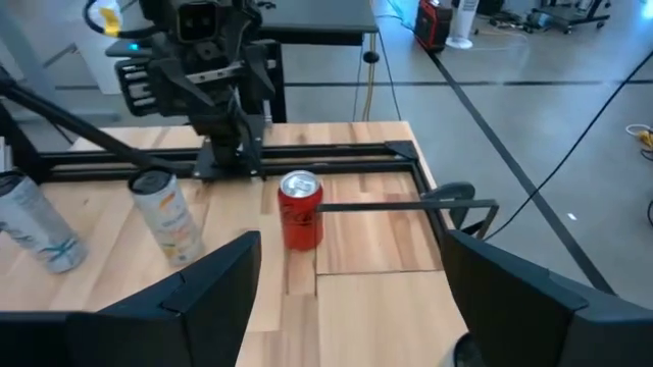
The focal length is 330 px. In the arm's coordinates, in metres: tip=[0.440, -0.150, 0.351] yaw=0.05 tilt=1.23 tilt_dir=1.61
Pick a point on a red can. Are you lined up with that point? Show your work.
Red can: pixel (300, 188)
Going straight down, the gripper lands: below the image
Error right in the image ~ -0.037 m
Error up in the image ~ 0.278 m
Image right, in the arm's axes = (cos(yaw), sin(yaw)) = (cos(0.05), sin(0.05)) = (0.999, 0.050)
Image up, in the arm's axes = (-sin(yaw), cos(yaw)) = (-0.050, 0.999)
Move = error right * image right + error up * image up = -0.037 * (0.999, 0.050) + 0.278 * (-0.050, 0.999) = (-0.051, 0.276) m
Goal = tip + move = (0.440, -0.150) + (-0.051, 0.276) = (0.389, 0.126) m
Distance to move = sqrt((-0.051)**2 + 0.276**2) = 0.281 m
Lined up (within 0.02 m)? 0.281 >= 0.02, so no
